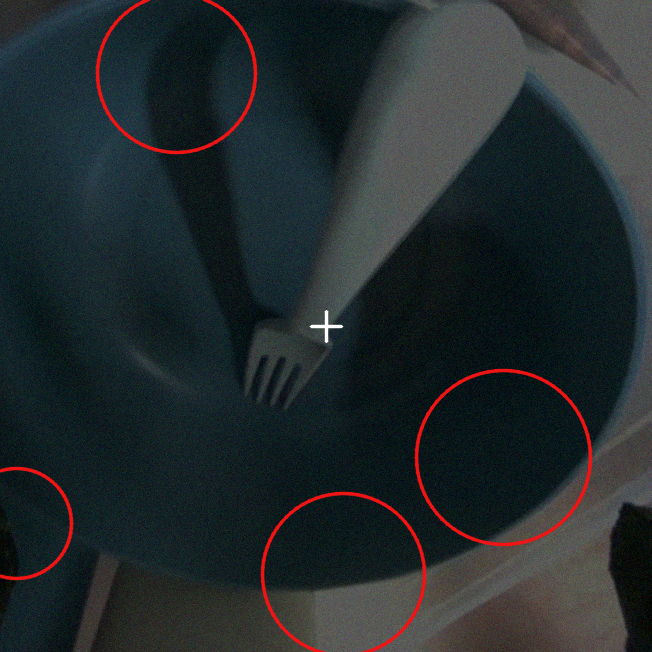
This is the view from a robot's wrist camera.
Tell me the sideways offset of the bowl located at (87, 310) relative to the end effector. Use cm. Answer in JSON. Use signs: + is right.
{"right_cm": -6.9}
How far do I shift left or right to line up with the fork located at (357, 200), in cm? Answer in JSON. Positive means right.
{"right_cm": 1.1}
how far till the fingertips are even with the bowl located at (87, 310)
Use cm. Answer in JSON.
{"estimate_cm": 10.3}
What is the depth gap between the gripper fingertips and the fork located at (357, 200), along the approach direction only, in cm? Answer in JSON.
{"estimate_cm": 4.3}
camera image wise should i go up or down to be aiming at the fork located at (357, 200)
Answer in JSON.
{"estimate": "up"}
